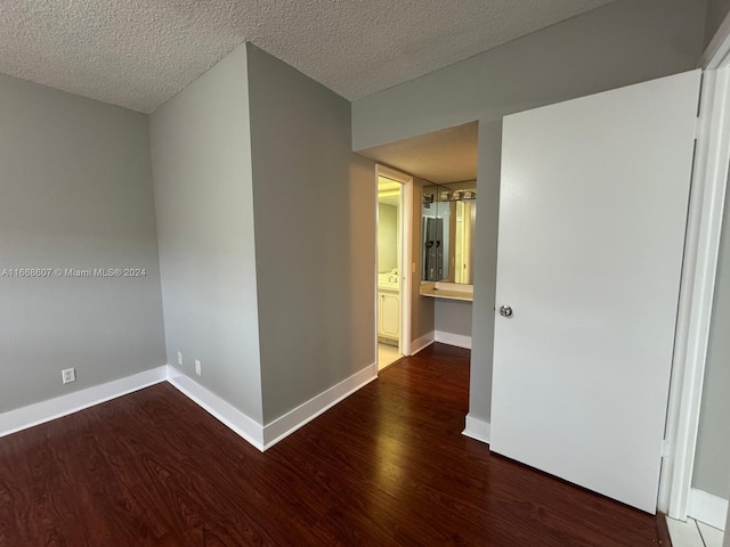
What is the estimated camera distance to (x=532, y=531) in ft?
4.58

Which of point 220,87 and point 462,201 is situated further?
point 462,201

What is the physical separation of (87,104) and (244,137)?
1680 mm

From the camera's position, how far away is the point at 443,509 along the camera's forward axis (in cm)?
151

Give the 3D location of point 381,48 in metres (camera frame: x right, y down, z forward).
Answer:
(0.10, -1.37, 1.82)

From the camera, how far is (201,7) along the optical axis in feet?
4.86

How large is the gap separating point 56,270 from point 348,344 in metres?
2.36

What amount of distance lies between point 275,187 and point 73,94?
191cm

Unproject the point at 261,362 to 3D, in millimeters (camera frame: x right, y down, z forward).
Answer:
(-666, 578, 1924)

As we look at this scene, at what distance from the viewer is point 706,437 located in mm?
1361

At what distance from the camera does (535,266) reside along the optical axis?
5.44 ft

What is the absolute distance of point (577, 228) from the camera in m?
1.52

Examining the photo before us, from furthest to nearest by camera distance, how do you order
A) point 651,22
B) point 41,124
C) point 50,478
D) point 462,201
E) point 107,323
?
point 462,201
point 107,323
point 41,124
point 50,478
point 651,22

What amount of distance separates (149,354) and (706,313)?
3934 millimetres

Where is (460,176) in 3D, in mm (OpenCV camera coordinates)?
(1124, -1151, 3518)

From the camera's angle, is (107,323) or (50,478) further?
(107,323)

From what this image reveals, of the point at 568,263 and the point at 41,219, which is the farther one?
the point at 41,219

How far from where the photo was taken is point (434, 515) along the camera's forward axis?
1.47 m

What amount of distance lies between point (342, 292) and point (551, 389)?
161 centimetres

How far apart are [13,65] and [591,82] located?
3497mm

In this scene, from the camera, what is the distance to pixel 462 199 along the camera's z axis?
151 inches

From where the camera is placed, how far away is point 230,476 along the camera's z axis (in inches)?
67.7

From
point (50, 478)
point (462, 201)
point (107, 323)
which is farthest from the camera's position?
point (462, 201)
